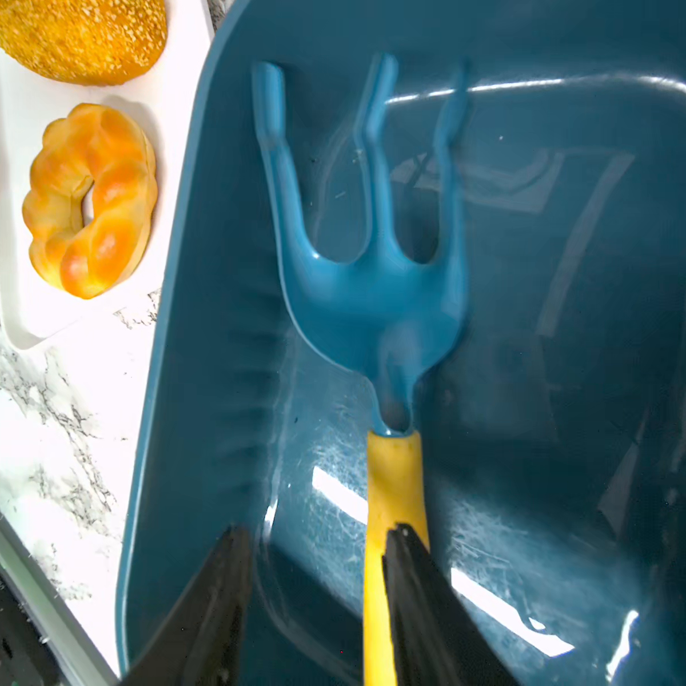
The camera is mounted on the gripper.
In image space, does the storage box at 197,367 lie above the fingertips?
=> Yes.
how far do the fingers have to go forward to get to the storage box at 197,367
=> 54 mm.
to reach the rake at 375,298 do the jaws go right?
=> Yes.
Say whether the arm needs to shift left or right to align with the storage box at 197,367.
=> Left.
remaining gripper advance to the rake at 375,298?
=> 61 mm.
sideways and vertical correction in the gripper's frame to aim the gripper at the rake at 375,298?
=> Right 19 mm / up 39 mm.
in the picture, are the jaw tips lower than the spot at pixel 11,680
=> No.
